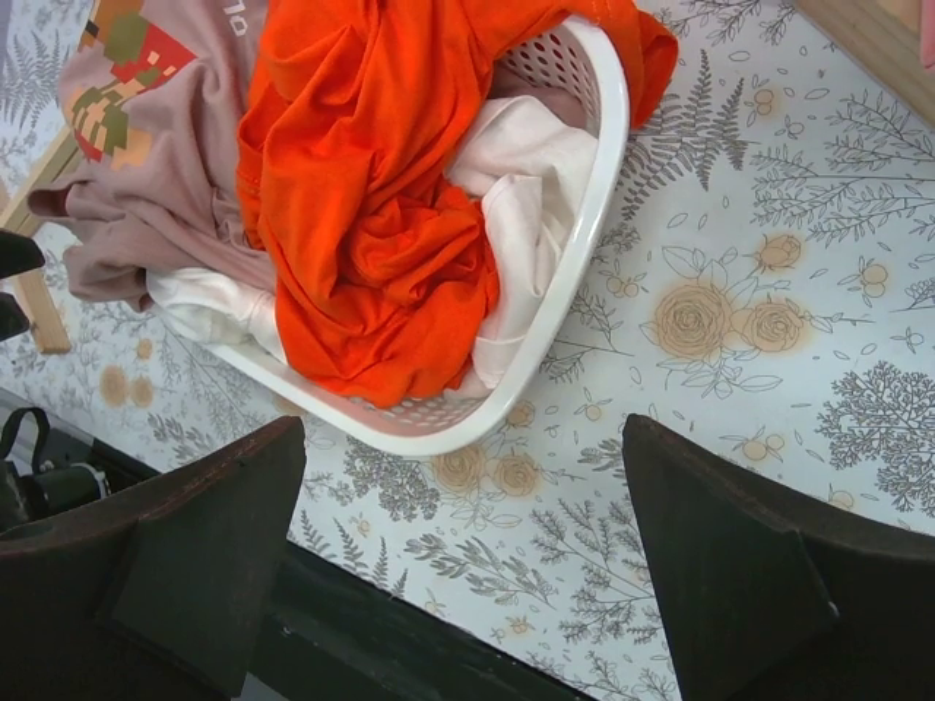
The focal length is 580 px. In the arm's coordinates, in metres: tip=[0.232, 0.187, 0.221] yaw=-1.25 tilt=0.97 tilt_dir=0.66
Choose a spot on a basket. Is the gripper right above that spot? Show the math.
Basket: at (573, 59)
Where the gripper would land: (619, 395)
Offset right in the picture ~ -0.008 m
Offset up in the picture ~ 0.167 m
Picture right, in the arm's axes = (cos(yaw), sin(yaw)) = (cos(-1.25), sin(-1.25)) = (0.315, -0.949)
Picture up, in the arm's axes = (-sin(yaw), cos(yaw)) = (0.949, 0.315)
Move = offset right * picture right + offset up * picture up = -0.008 * (0.315, -0.949) + 0.167 * (0.949, 0.315) = (0.156, 0.060) m
New position = tip + move = (0.232, 0.187) + (0.156, 0.060) = (0.388, 0.247) m
Length of the move = sqrt(0.156**2 + 0.060**2) = 0.167 m
Lined up (within 0.02 m)? 0.167 >= 0.02, so no
